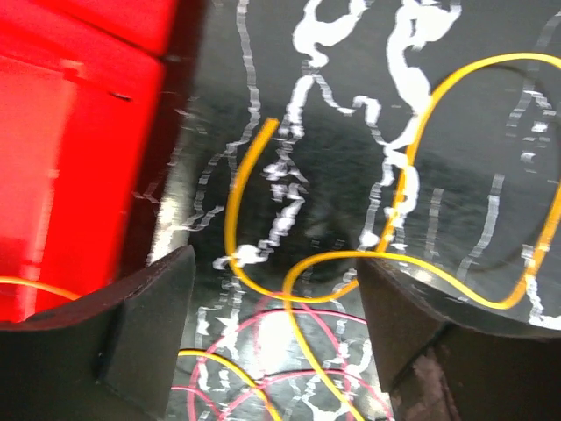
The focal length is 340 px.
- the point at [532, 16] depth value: 5.7 inches
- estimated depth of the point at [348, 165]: 6.0 inches
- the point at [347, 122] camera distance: 5.9 inches
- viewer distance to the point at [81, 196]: 4.2 inches
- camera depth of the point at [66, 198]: 4.1 inches
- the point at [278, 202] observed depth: 6.0 inches
